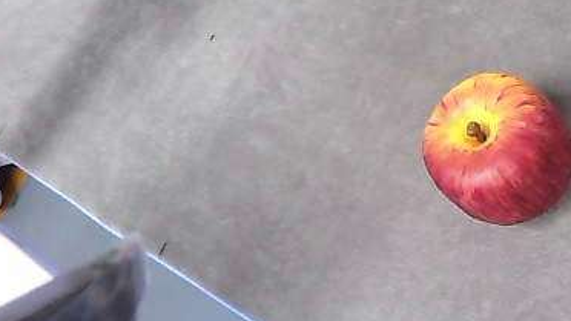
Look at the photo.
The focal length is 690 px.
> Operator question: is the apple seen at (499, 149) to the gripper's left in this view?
No
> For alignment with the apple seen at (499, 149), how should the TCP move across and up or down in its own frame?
5.2 centimeters to the right and 5.2 centimeters down
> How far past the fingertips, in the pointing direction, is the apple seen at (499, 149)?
17.6 centimeters
